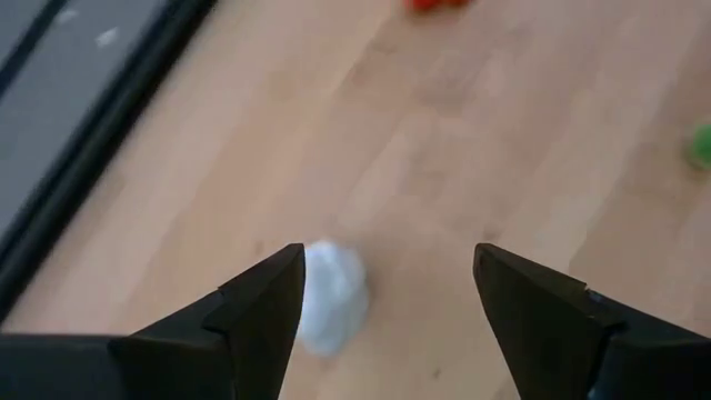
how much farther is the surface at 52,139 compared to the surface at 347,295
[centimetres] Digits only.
6.2

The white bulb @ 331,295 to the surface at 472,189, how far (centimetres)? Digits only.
11.6

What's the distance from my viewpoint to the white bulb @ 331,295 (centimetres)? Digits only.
18.7

